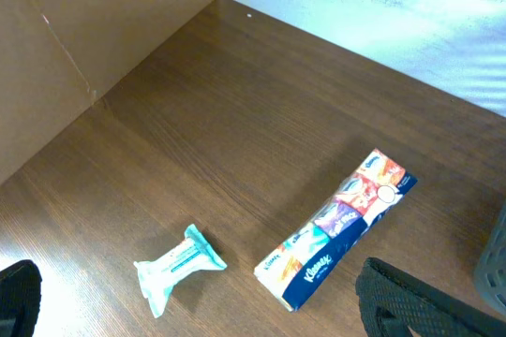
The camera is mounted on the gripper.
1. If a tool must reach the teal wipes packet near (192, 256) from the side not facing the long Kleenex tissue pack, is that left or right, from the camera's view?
left
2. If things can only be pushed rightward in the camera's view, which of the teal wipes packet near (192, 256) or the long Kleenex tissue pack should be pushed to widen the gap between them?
the long Kleenex tissue pack
